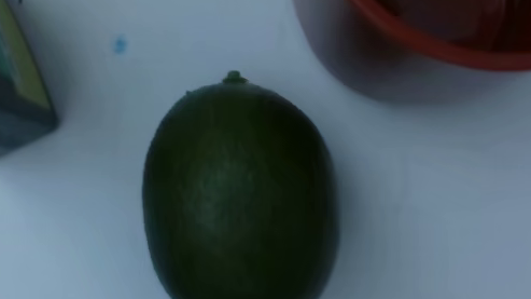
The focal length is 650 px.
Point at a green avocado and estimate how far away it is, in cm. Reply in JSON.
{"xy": [238, 213], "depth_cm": 17.5}
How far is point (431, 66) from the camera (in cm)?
15.2
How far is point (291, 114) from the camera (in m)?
0.188
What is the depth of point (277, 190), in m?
0.176
